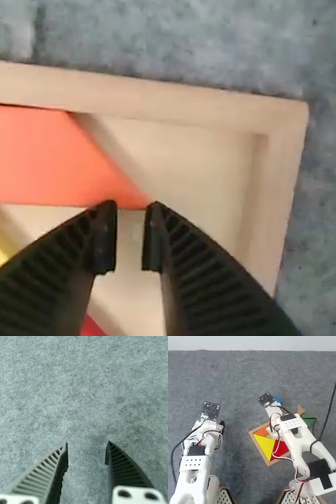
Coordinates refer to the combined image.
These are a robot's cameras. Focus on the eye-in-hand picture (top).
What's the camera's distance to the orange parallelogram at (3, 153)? It's roughly 12.4 cm from the lens.
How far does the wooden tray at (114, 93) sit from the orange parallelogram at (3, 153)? It's about 3.5 cm.
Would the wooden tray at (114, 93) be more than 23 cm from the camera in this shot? no
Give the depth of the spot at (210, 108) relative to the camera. It's roughly 12.7 cm from the lens.
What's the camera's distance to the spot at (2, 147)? Close to 12.3 cm.
